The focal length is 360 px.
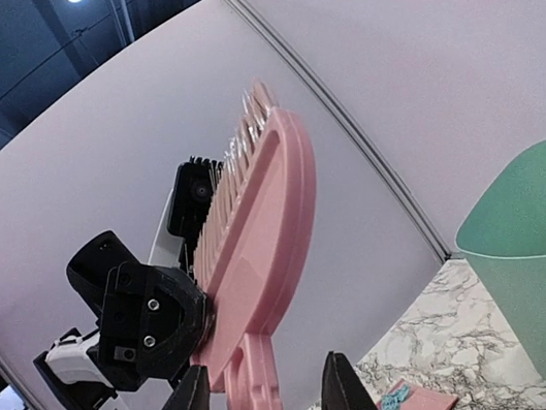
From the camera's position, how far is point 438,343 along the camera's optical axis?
0.60 m

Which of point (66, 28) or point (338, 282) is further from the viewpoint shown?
point (66, 28)

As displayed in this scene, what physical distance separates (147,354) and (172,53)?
2.635ft

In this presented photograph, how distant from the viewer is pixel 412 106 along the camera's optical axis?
0.67 metres

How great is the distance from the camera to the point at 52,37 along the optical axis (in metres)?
2.42

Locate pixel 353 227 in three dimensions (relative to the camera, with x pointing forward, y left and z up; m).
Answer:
(0.855, -0.197, -0.055)

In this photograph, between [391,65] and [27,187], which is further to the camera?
[27,187]

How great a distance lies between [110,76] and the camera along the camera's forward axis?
0.76m

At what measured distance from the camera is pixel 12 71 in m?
2.37

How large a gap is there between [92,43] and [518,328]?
3632 mm

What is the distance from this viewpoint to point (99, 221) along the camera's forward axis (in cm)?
72.1

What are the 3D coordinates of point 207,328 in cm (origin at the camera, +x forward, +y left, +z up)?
(14.6, 2.8, -5.4)

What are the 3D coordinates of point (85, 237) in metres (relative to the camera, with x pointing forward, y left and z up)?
(0.709, 0.414, -0.073)

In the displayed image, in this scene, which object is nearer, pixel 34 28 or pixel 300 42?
pixel 300 42

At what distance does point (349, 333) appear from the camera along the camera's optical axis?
2.679 feet

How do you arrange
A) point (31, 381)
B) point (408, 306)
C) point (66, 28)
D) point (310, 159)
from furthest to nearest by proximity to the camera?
point (66, 28)
point (408, 306)
point (31, 381)
point (310, 159)

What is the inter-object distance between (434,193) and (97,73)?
2.842 feet

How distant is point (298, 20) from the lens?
2.484ft

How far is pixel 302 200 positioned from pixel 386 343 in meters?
0.75

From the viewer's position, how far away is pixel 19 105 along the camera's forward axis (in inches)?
107.80

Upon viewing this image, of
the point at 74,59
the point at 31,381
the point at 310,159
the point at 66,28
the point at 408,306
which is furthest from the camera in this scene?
the point at 74,59

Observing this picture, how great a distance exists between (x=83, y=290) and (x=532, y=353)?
50.5 centimetres

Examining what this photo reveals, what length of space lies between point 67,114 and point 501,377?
39.68 inches
